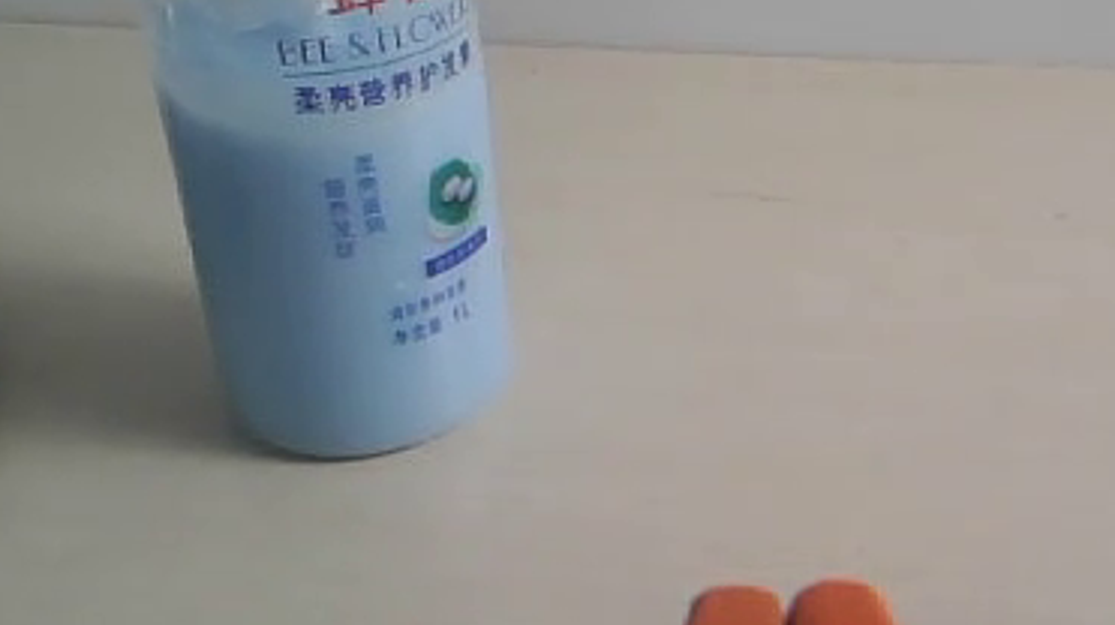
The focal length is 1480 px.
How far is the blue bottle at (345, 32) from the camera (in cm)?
36.4
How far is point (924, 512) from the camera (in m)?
0.411
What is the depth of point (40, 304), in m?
0.497
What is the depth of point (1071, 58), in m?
0.674
